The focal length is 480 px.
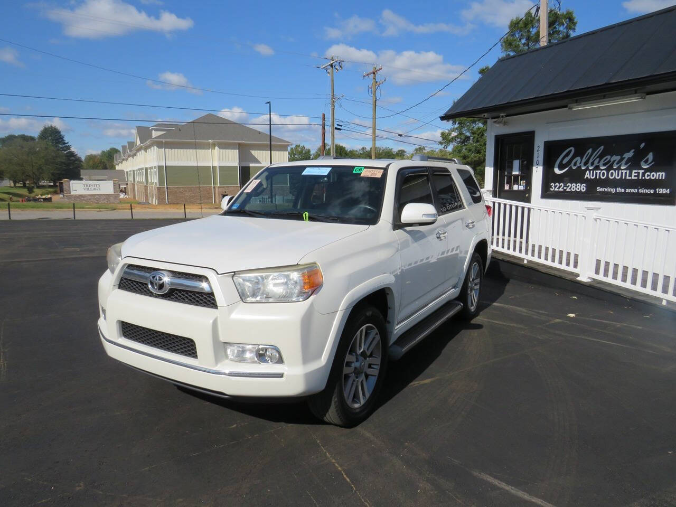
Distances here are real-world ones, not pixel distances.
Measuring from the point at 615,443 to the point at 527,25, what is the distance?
2766 centimetres

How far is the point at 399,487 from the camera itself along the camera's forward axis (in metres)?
2.83

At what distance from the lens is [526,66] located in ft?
34.4

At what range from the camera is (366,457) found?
3.13 metres

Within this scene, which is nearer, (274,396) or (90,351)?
(274,396)

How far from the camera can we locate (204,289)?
297 cm

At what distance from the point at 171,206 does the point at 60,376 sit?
1643 inches

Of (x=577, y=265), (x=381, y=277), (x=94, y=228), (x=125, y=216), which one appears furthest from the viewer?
(x=125, y=216)

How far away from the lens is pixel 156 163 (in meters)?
47.2

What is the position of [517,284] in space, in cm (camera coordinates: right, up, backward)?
(304, -53, -820)

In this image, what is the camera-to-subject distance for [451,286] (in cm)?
535

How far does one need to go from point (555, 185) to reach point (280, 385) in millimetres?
9145

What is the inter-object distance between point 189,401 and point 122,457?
0.80 metres

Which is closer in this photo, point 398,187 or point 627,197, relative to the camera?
point 398,187

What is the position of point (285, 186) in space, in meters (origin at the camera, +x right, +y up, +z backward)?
(-0.52, 0.66, -4.75)

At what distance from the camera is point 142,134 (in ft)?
185

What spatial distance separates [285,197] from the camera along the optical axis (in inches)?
183

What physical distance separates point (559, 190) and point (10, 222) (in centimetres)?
2308

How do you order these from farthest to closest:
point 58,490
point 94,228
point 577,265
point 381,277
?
point 94,228
point 577,265
point 381,277
point 58,490

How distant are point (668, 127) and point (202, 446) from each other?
8.82 metres

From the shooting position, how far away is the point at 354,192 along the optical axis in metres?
4.28

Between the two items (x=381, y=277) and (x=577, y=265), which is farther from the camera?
(x=577, y=265)

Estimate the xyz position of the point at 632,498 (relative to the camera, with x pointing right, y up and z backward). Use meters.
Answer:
(1.69, -1.41, -2.78)
